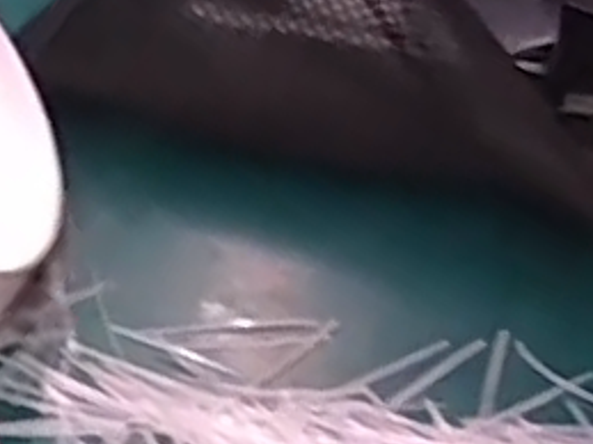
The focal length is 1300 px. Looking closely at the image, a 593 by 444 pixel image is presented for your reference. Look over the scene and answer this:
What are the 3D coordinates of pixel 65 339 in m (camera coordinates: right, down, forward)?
(-0.068, 0.034, 0.386)

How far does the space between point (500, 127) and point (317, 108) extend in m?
0.058

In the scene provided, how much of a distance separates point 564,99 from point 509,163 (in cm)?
4.9

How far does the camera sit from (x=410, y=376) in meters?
0.385

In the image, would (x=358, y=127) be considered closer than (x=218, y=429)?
No

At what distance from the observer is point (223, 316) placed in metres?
0.398

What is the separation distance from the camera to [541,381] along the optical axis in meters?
0.387

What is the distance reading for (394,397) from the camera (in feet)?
1.245

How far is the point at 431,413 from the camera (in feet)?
1.227

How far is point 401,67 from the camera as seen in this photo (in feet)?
1.311

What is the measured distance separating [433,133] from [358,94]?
0.026 metres

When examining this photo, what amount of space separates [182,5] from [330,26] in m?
0.049

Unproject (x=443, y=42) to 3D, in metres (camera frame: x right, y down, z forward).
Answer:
(0.045, -0.055, 0.398)

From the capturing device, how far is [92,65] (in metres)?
0.424

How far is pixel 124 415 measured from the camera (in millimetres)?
369

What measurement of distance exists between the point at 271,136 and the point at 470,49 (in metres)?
0.070

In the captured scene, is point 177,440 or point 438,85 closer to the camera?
point 177,440

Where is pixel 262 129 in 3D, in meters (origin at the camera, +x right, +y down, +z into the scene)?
(-0.011, -0.030, 0.418)

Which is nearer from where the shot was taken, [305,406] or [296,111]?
[305,406]

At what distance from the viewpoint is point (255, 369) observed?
1.266 feet

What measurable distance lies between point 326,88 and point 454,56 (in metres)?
0.041
